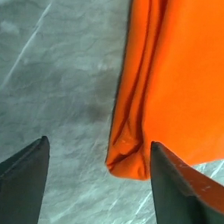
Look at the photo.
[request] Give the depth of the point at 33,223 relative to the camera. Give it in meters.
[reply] That's 0.122 m.
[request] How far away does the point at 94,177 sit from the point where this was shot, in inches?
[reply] That's 8.5 in.
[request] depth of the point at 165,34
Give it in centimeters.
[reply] I'd estimate 15.8 cm.
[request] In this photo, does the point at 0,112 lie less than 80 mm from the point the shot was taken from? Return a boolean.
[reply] false
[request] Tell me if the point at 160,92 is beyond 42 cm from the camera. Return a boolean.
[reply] false
